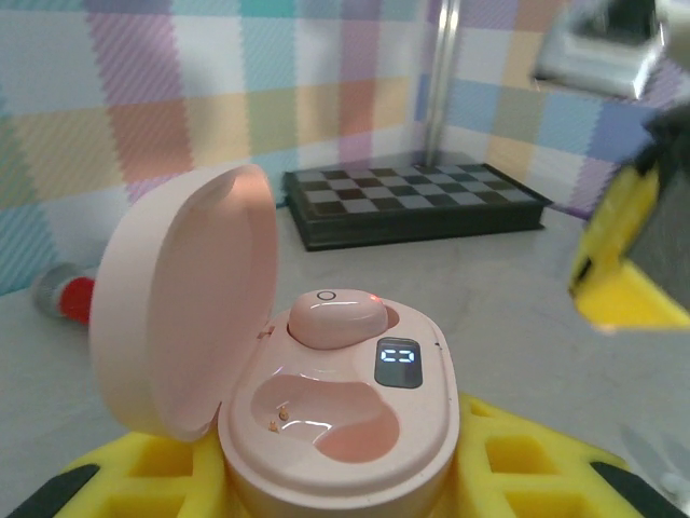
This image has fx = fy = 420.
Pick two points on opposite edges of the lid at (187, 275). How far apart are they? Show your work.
Physical span ≈ 4.0 cm
Edges: (154, 434), (210, 169)
Span in the image = sqrt((210 - 154)^2 + (434 - 169)^2) = 271 px
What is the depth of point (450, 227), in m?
0.572
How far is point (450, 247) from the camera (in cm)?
55.8
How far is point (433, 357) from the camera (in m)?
0.079
